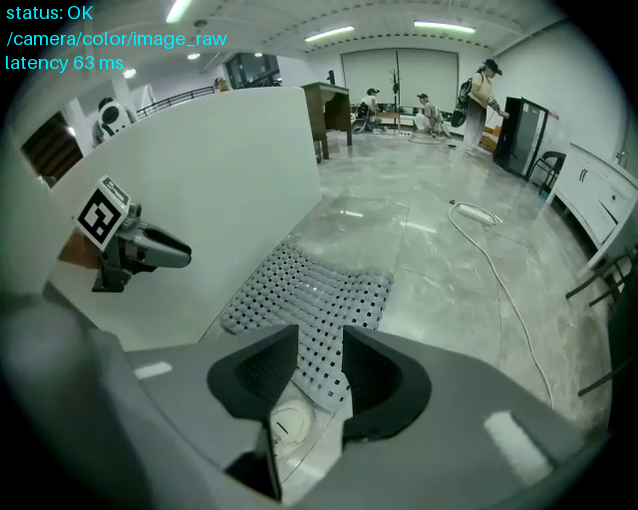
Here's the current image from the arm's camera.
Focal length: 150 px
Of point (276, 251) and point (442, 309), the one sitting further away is point (276, 251).
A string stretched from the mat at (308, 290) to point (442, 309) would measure 16 in.
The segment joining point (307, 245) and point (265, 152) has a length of 15 in.
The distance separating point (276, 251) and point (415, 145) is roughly 92 in.
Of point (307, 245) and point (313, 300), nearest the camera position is point (313, 300).
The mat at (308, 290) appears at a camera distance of 18 in.
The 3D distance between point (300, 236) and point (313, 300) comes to 12 in.
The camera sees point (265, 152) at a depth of 17 in.
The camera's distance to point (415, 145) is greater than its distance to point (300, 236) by 40 in.
